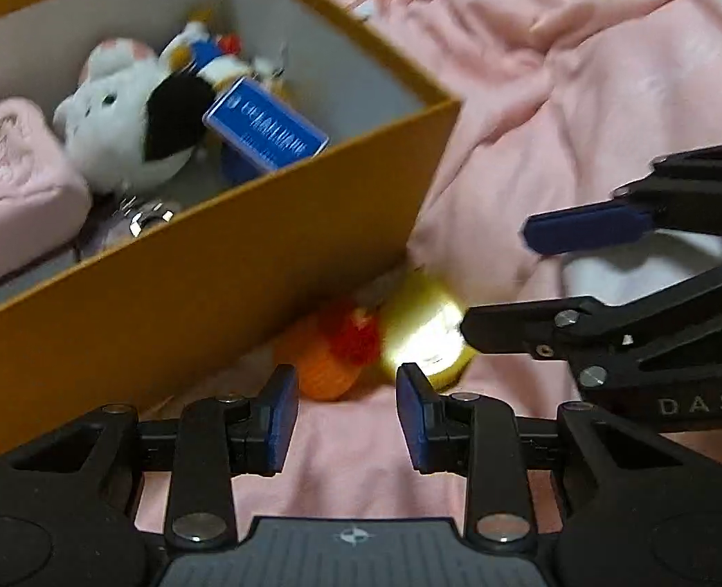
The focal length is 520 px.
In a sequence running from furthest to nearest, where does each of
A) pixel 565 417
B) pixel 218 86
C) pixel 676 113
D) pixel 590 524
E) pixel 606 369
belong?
1. pixel 218 86
2. pixel 676 113
3. pixel 606 369
4. pixel 565 417
5. pixel 590 524

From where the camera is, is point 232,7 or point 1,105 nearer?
point 1,105

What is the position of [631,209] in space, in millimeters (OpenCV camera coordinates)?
(95, -28, 161)

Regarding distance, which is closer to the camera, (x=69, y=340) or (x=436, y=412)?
(x=436, y=412)

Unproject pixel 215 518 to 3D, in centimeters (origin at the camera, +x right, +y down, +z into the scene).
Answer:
(-2.1, 3.2, 6.6)

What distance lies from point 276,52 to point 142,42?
8.9cm

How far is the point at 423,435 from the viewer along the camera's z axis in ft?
0.34

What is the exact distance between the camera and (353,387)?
0.24 m

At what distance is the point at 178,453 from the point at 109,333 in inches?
3.45

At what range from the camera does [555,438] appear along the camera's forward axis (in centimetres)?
9.4

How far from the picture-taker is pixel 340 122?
259 millimetres

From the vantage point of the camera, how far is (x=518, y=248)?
24.0cm

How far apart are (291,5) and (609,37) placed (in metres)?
0.18

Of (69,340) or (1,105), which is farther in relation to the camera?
(1,105)

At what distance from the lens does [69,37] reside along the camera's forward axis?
233mm

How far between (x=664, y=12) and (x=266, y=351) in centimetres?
28.1

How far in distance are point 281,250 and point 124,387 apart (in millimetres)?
82

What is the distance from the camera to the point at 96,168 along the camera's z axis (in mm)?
220

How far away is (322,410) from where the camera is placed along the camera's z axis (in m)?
0.23

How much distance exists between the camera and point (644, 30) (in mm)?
223

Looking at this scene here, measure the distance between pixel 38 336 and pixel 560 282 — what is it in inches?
7.83

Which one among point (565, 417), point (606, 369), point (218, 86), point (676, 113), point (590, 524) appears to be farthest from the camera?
point (218, 86)

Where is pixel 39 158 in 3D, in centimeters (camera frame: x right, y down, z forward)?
(-15.3, -6.0, 20.1)
